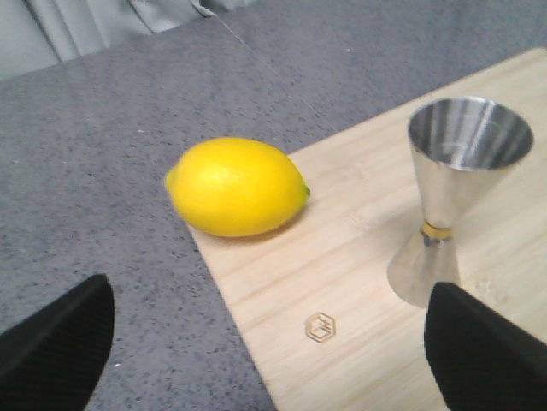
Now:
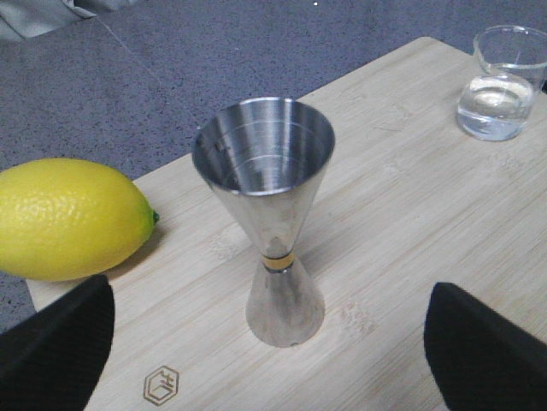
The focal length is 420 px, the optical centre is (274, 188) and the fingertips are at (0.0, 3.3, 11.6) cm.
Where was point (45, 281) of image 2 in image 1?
[218, 236]
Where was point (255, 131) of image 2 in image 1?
[457, 123]
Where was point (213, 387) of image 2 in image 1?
[366, 333]
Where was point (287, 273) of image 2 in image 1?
[443, 243]
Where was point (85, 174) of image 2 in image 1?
[262, 151]
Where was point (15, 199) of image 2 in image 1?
[216, 166]
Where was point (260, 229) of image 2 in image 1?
[443, 200]
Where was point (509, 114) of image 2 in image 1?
out of view
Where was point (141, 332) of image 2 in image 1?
[297, 284]
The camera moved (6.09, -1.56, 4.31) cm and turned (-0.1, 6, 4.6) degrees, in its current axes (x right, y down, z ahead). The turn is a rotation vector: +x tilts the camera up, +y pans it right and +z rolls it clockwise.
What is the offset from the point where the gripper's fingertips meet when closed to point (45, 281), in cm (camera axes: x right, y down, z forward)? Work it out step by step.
In image 1: (218, 236)
Lens distortion: small
Without the rotation = (218, 236) rotated by (0.1, -6, -4.6) degrees = (177, 242)
Disparity in x = 177 - 45 = 132 px
Pixels from centre = 177 - 274 = -97 px
Depth = (focal length * move right - pixels from centre * move ahead) / disparity = (420 * 6.09 - (-97) * 4.31) / 132 = (2557.8 - (-418.07)) / 132 = 2975.87 / 132 = 22.5 cm
Right of the camera ≈ -12.0 cm
Down from the camera ≈ 4.9 cm
From the fingertips = (right, down, depth) - fingertips = (-12.0, 4.9, 22.5) - (0.0, 3.3, 11.6) = (-12.0, 1.6, 10.9) cm
Would the fingertips close on that exact spot? no
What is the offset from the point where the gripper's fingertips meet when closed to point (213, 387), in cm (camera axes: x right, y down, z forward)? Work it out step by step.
In image 1: (366, 333)
Lens distortion: small
Without the rotation = (366, 333) rotated by (0.1, -6, -4.6) degrees = (332, 324)
Disparity in x = 332 - 213 = 119 px
Pixels from centre = 332 - 274 = 58 px
Depth = (focal length * move right - pixels from centre * move ahead) / disparity = (420 * 6.09 - 58 * 4.31) / 119 = (2557.8 - 249.98) / 119 = 2307.82 / 119 = 19.4 cm
Right of the camera = (x - centre x) * depth / focal length = (213 - 274) * 19.4 / 420 = -2.8 cm
Down from the camera = (y - centre y) * depth / focal length = (387 - 188) * 19.4 / 420 = 9.2 cm
From the fingertips = (right, down, depth) - fingertips = (-2.8, 9.2, 19.4) - (0.0, 3.3, 11.6) = (-2.8, 5.9, 7.8) cm
Would the fingertips close on that exact spot? no
